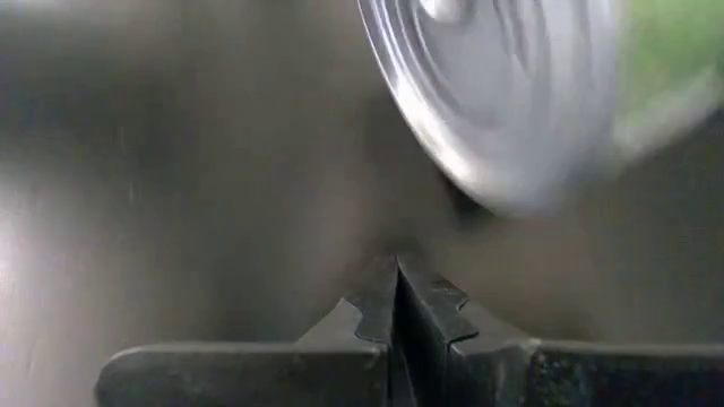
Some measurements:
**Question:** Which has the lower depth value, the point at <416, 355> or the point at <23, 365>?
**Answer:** point at <416, 355>

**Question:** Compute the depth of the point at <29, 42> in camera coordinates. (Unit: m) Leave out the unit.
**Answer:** 0.135

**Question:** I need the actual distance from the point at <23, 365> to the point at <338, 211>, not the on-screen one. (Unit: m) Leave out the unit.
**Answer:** 0.108

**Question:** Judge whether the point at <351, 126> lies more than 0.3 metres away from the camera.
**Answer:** No.

